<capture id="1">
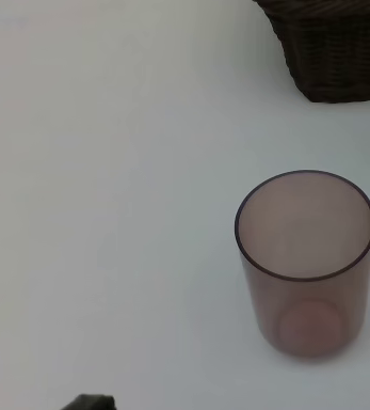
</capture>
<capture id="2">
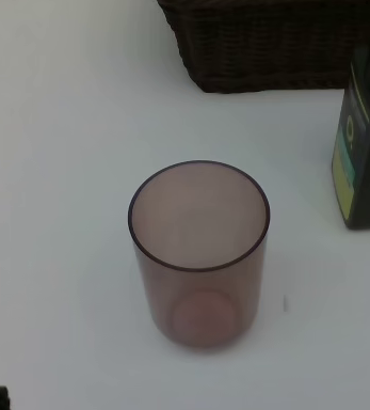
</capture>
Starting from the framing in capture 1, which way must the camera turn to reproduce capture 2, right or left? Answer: Right
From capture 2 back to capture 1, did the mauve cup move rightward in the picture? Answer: Yes
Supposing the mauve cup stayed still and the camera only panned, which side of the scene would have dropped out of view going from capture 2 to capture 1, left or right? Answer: Right
